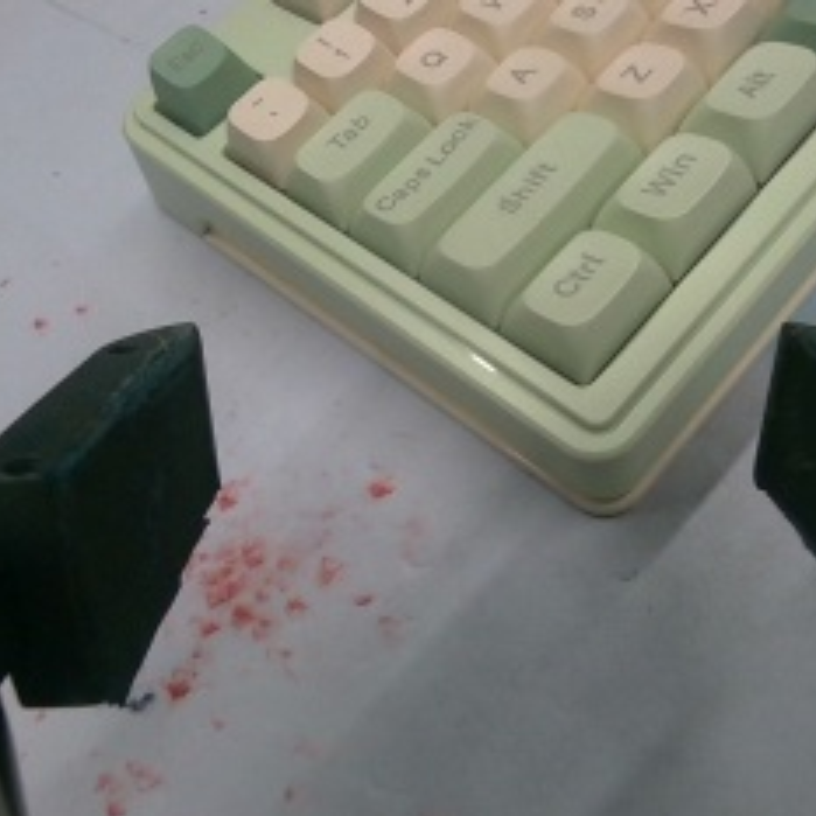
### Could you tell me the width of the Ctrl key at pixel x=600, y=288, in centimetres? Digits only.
2.2

